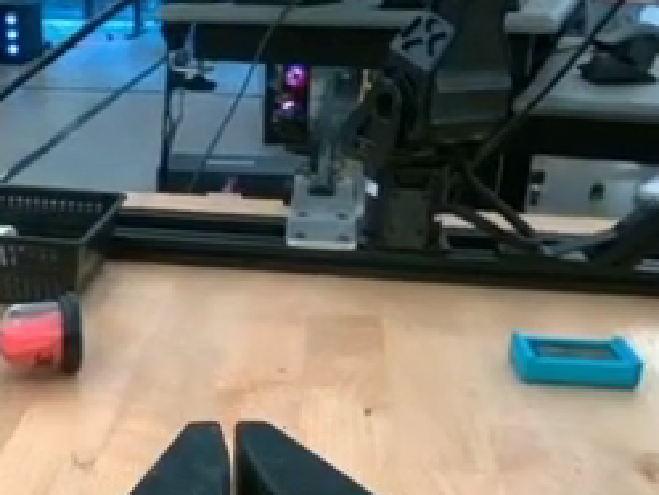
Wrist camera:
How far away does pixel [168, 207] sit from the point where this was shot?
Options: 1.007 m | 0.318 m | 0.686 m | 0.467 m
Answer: 0.686 m
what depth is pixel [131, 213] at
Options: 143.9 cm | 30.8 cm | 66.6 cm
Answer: 66.6 cm
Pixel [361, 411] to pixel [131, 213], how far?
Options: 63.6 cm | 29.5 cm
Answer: 29.5 cm
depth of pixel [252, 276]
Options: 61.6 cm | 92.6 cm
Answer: 61.6 cm
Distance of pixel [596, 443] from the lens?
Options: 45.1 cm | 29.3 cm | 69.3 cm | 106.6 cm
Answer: 45.1 cm
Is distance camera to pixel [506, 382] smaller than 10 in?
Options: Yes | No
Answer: No
